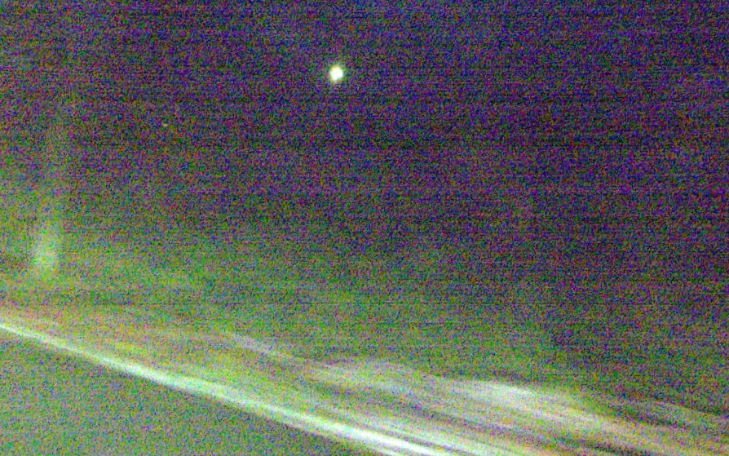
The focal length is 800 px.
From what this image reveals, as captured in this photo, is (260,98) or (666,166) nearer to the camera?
(666,166)

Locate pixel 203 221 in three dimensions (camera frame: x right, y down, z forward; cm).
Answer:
(-265, -10, 1346)

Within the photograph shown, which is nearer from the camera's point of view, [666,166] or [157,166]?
[666,166]

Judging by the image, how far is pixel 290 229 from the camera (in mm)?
12876

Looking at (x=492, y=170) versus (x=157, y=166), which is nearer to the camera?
(x=492, y=170)

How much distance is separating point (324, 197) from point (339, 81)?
3.13 m

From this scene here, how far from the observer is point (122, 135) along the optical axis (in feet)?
56.1

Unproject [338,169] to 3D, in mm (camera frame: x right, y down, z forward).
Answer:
(-433, -991, 14086)

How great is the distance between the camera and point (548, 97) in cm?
1453

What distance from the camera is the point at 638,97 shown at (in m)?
13.4

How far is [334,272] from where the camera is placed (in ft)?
38.2

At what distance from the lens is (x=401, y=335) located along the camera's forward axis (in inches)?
382

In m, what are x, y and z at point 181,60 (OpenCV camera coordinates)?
(-3.97, -3.52, 17.74)

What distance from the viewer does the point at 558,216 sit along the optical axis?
11611 mm

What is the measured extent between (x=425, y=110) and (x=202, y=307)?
18.7ft

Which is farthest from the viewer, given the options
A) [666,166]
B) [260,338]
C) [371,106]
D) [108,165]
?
[108,165]

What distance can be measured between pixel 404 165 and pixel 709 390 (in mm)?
6963

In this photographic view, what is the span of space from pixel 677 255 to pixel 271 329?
17.7ft

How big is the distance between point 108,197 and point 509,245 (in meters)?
7.78

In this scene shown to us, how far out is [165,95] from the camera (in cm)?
1632

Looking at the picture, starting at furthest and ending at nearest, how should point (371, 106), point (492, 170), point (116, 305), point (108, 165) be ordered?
point (108, 165)
point (371, 106)
point (492, 170)
point (116, 305)

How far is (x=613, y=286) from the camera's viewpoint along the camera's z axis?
33.3 ft

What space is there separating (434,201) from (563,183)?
2055 mm
